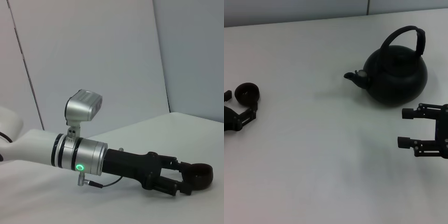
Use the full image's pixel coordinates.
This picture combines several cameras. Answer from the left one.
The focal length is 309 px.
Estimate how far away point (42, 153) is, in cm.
50.6
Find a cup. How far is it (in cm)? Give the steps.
Location: (197, 175)
Endpoints: (182, 177), (213, 177)
Size in the image = 213 − 182 = 31 px
True size ≈ 5.1 cm
Depth = focal length × true size ÷ size in the image = 309 × 5.1 ÷ 31 = 50.8 cm
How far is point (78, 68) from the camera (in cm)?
87.3
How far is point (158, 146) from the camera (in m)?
0.743
